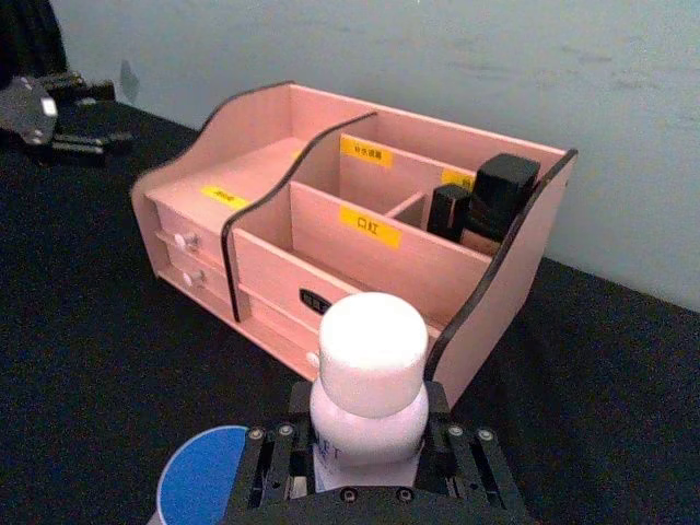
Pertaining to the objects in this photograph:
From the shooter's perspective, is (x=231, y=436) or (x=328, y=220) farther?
(x=328, y=220)

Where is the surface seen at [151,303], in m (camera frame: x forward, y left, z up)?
(0.362, 0.165, -0.034)

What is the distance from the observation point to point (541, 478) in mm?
248

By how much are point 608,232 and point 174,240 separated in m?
0.391

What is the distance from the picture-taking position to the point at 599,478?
24.9 centimetres

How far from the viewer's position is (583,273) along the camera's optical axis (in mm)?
413

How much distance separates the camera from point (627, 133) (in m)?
0.354

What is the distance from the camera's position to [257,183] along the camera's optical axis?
1.198ft

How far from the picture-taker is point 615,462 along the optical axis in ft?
0.844

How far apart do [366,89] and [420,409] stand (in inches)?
16.74

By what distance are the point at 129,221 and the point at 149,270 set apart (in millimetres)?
104

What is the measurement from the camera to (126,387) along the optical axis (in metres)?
0.293

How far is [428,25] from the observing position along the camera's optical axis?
411mm

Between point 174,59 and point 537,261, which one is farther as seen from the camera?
point 174,59

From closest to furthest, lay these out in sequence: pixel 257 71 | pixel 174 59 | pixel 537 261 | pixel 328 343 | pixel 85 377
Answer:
pixel 328 343
pixel 85 377
pixel 537 261
pixel 257 71
pixel 174 59

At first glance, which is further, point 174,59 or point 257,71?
point 174,59

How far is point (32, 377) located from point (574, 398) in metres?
0.376

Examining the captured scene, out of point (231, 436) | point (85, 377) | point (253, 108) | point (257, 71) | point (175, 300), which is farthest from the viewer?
point (257, 71)

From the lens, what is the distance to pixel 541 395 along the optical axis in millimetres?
295

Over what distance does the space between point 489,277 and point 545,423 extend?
119mm

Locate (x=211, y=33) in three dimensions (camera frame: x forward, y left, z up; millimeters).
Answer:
(593, 188, 319)

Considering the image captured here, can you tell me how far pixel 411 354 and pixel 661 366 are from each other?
29.7 centimetres

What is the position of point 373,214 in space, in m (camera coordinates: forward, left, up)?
(0.282, -0.017, 0.031)
